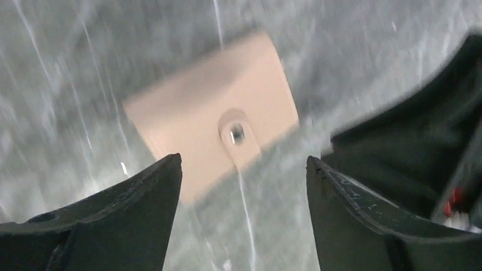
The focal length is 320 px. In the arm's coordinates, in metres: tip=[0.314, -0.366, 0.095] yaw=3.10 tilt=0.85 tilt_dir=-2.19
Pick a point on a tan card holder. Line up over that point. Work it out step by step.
Tan card holder: at (219, 112)
Going straight down, the gripper lands at: (191, 132)
Error right in the image ≈ 0.018 m
Error up in the image ≈ 0.013 m
Image right, in the arm's axes = (cos(yaw), sin(yaw)) = (cos(3.10), sin(3.10)) = (-0.999, 0.042)
Image up, in the arm's axes = (-sin(yaw), cos(yaw)) = (-0.042, -0.999)
Move = error right × image right + error up × image up = 0.018 × (-0.999, 0.042) + 0.013 × (-0.042, -0.999) = (-0.019, -0.012) m
Target = tip + move = (0.314, -0.366) + (-0.019, -0.012) = (0.295, -0.378) m
Distance to move = √((-0.019)² + (-0.012)²) = 0.022 m
Lined up already (within 0.02 m)? 0.022 ≥ 0.02, so no
